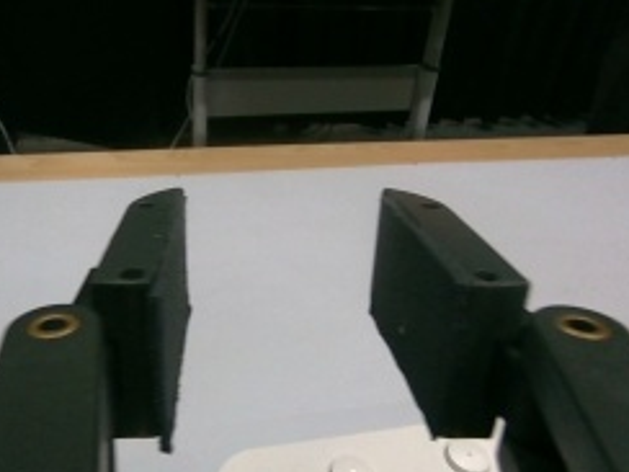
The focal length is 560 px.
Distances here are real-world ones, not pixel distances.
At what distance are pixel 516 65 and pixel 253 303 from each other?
9.469 feet

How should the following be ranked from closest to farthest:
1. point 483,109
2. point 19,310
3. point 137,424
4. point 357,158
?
point 137,424, point 19,310, point 357,158, point 483,109

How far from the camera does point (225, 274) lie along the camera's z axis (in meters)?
0.332

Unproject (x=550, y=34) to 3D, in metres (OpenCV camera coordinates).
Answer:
(1.100, -0.949, 2.846)

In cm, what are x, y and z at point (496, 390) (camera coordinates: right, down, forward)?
(2.7, 2.3, 8.7)

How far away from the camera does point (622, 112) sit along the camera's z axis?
1564 mm

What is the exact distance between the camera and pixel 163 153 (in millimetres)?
516

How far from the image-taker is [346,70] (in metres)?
2.008

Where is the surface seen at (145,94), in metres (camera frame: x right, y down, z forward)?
(-0.621, -0.520, 2.011)

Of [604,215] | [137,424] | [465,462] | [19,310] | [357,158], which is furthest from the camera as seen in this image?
[357,158]

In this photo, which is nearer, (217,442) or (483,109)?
(217,442)

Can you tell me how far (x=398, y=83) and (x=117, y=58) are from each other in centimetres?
100.5

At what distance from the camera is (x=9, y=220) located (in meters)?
0.357

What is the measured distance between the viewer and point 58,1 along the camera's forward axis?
1.799 metres

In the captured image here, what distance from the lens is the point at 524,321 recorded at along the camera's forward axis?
0.277 feet

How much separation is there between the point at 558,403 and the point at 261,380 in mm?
205

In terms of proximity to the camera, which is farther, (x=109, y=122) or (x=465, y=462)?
(x=109, y=122)

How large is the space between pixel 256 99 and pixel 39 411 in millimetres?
1974

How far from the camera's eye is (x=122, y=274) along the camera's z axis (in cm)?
7.9

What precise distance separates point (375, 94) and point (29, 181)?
1.785m

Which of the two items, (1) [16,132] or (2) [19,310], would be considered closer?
(2) [19,310]

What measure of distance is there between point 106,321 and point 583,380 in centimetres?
6.1

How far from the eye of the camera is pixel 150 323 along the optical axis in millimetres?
78
